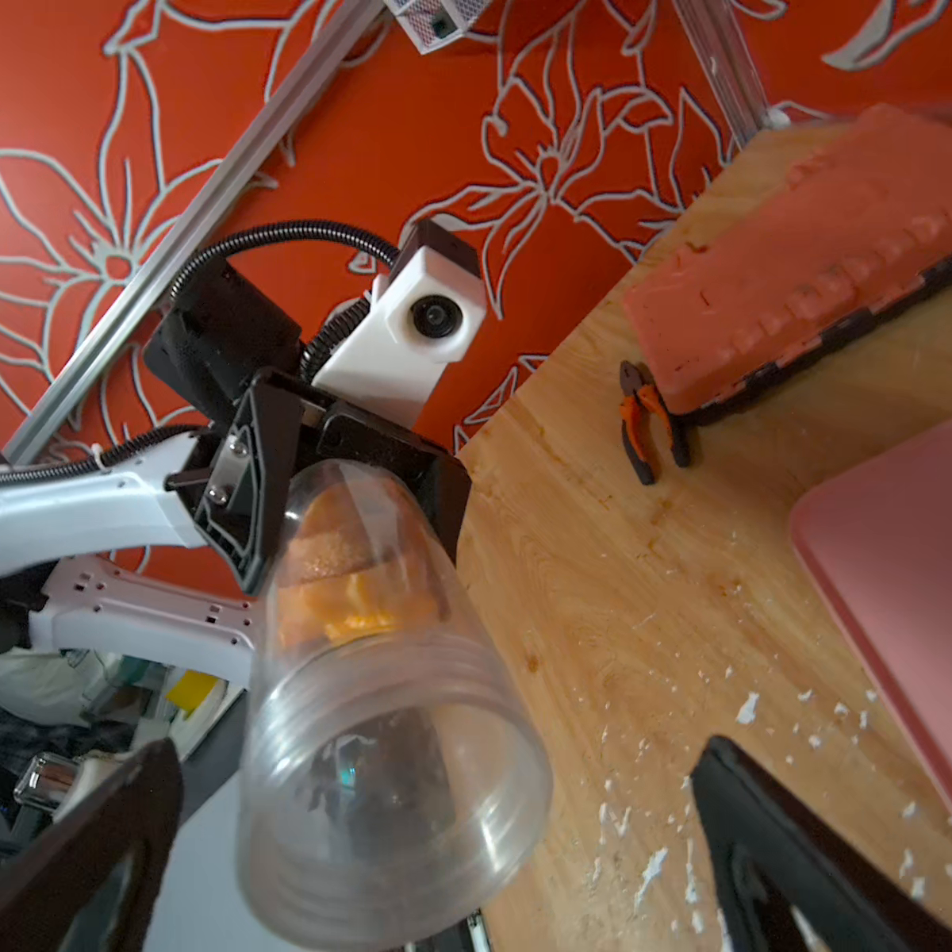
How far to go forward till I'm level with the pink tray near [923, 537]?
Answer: Around 20.6 centimetres to go.
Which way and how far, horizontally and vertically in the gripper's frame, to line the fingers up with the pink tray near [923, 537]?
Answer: It's 28.7 centimetres to the right and 9.1 centimetres down in the gripper's frame.
